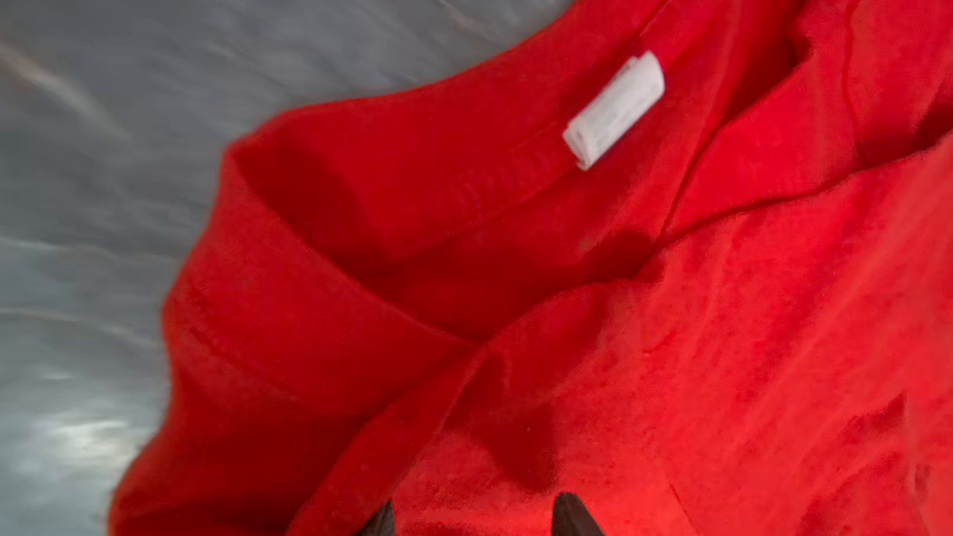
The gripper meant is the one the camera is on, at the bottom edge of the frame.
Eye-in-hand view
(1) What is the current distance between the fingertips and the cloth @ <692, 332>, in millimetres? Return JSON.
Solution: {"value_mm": 81}
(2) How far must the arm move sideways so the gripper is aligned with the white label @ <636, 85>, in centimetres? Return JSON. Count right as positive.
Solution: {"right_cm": 4}
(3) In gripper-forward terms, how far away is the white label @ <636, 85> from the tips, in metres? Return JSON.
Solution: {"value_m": 0.04}
